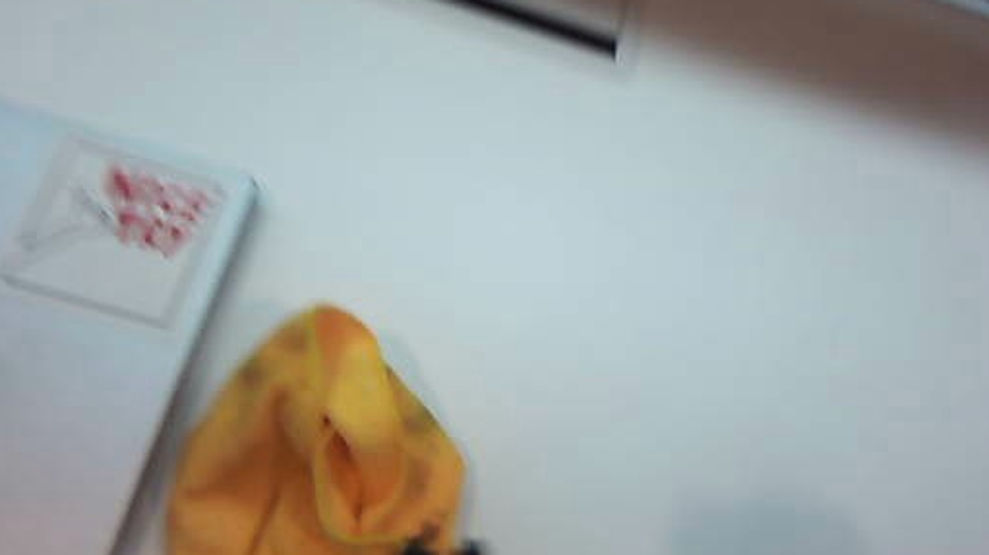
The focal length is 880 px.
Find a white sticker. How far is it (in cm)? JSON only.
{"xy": [111, 234], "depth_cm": 42.4}
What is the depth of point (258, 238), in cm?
45.9
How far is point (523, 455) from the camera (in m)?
0.45
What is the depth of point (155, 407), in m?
0.40
